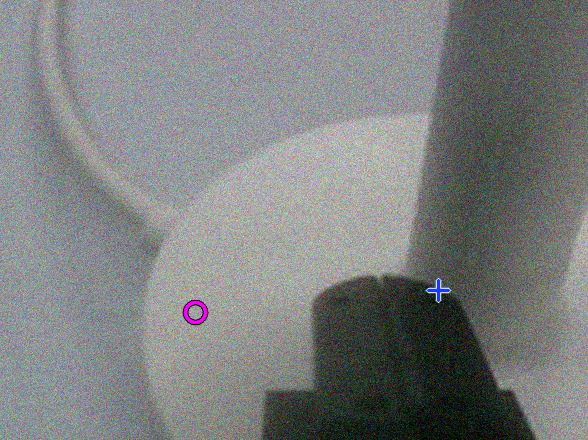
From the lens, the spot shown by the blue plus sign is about 0.097m away.
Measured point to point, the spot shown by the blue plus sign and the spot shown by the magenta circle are 0.043m apart.
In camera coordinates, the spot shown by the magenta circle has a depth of 0.125m.
